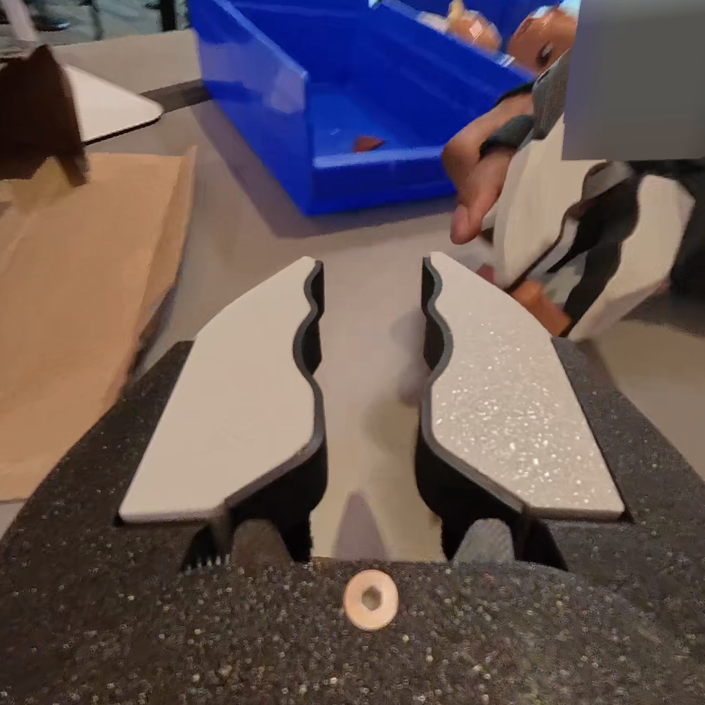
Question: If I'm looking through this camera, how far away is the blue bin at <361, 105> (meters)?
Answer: About 0.494 m.

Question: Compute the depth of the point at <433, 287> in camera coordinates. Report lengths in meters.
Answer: 0.111 m from the camera.

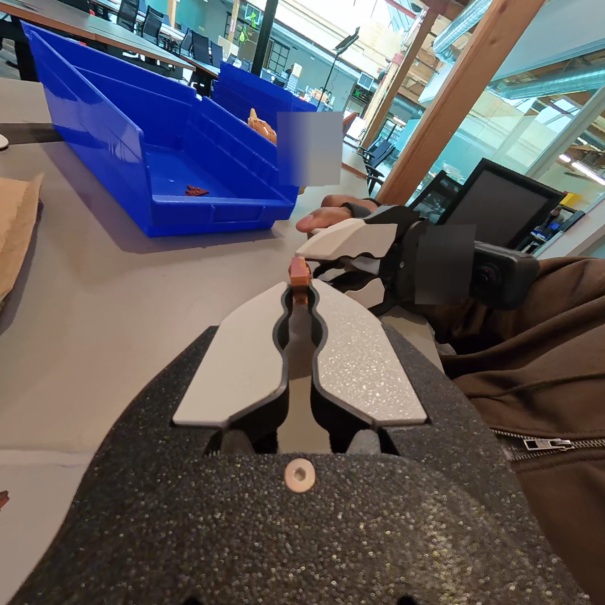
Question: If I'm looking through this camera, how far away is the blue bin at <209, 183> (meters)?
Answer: About 0.429 m.

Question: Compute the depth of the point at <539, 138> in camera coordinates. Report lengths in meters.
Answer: 2.883 m from the camera.

